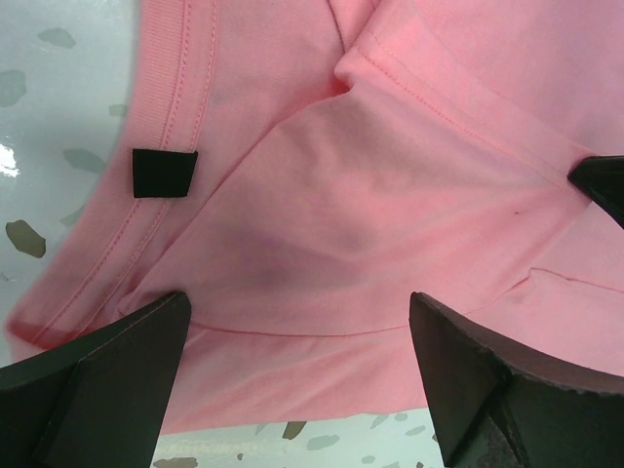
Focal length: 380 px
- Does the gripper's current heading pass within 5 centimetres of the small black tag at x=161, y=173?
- No.
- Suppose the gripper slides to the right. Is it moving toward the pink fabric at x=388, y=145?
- Yes.
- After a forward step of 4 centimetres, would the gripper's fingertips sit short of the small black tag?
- No.
